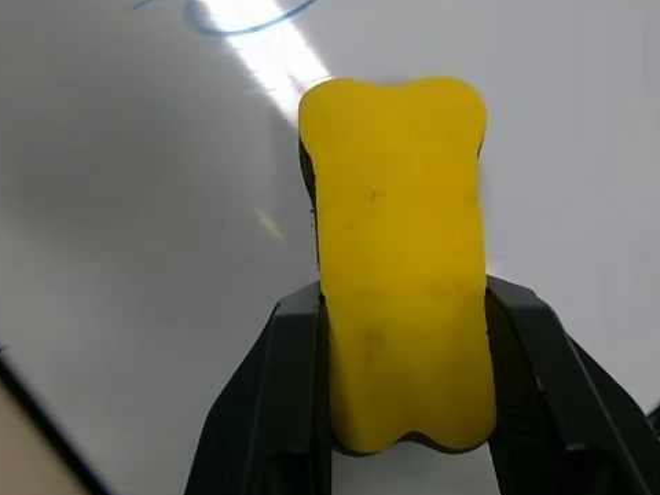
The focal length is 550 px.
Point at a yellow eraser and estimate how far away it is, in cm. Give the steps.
Position in the image: (391, 149)
Endpoints: (392, 85), (402, 436)
Span in pixels = sqrt((402 - 392)**2 + (436 - 85)**2) = 351 px
Actual span ~ 6.0 cm
Distance from the camera = focal length * actual span / span in pixels = 550 * 6.0 / 351 = 9.4 cm
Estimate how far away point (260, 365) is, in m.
0.072
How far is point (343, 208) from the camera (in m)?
0.091
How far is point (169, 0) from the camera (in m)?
0.127
